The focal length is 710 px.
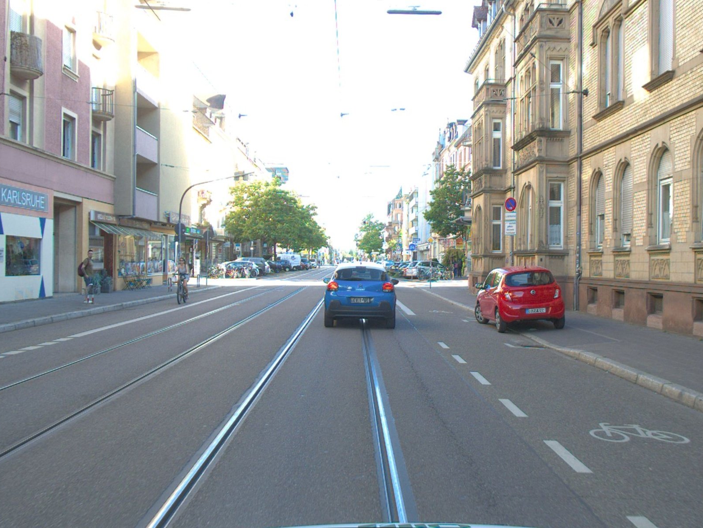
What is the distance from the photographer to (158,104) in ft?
122

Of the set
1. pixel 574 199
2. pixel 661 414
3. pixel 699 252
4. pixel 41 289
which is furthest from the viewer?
pixel 41 289

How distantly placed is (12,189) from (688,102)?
19.7m

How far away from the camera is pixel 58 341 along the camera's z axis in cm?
1388

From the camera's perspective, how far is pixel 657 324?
15983mm

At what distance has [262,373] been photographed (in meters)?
9.83

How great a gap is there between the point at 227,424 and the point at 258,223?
231ft

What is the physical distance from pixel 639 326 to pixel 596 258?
432 centimetres

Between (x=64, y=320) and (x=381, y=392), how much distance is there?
13797 millimetres

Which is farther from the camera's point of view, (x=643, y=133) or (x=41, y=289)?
(x=41, y=289)

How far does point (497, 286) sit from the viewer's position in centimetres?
1725

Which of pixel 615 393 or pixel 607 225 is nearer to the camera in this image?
pixel 615 393

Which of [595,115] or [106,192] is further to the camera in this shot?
[106,192]

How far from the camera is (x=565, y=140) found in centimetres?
2260

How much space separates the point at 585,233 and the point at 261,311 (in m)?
10.1

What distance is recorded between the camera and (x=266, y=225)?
3013 inches

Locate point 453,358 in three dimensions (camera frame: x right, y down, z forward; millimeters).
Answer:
(1644, 1451, 11366)

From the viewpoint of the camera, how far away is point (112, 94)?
31.1 m

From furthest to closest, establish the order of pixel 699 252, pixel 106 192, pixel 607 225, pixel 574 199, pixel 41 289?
1. pixel 106 192
2. pixel 41 289
3. pixel 574 199
4. pixel 607 225
5. pixel 699 252

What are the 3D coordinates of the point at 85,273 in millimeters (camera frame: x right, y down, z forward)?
(-9111, 327, 24650)

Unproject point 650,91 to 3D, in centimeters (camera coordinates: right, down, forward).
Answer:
(713, -392, 1668)

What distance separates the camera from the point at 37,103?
24.9 m

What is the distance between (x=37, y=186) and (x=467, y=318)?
603 inches
